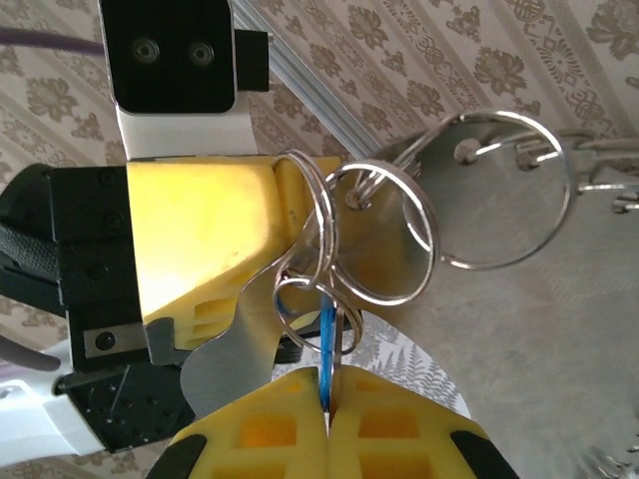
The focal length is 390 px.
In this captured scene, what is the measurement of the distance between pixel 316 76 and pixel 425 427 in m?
0.750

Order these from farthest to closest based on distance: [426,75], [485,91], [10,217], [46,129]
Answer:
[46,129] → [426,75] → [485,91] → [10,217]

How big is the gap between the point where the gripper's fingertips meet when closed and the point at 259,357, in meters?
0.026

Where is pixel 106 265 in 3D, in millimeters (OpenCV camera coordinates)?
(-70, 9, 126)

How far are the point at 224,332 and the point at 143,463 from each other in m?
0.789

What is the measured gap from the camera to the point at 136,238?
7.7 centimetres

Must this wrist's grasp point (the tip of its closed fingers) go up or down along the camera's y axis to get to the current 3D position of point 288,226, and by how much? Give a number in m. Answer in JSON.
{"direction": "up", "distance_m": 0.038}

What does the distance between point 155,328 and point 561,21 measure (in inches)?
17.92

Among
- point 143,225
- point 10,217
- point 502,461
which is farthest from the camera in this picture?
point 10,217

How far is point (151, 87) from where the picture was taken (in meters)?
0.131

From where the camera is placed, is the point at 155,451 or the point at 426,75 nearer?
the point at 426,75

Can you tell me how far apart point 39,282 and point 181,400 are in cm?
9.5

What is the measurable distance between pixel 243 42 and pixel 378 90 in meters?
0.548

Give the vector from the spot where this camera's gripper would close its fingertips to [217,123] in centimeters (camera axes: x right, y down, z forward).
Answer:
(-4.0, -7.9, 5.1)

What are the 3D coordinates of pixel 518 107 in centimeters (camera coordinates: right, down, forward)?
(24.8, -16.7, 48.9)

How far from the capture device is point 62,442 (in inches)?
8.56

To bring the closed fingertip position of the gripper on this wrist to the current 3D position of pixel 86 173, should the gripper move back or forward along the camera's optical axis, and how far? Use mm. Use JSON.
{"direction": "forward", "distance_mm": 30}

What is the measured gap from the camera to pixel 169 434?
8.56 inches

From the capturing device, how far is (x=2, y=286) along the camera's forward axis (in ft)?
0.654

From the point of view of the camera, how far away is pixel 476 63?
476 millimetres

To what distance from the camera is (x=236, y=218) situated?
6.6 centimetres

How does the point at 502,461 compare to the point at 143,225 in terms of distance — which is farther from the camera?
the point at 143,225

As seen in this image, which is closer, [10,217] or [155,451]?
[10,217]

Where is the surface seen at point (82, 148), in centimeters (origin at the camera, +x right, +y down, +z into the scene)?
(-38.8, -14.7, 62.4)

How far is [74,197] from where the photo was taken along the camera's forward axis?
0.399ft

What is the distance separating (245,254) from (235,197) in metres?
0.010

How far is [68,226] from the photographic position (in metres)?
0.120
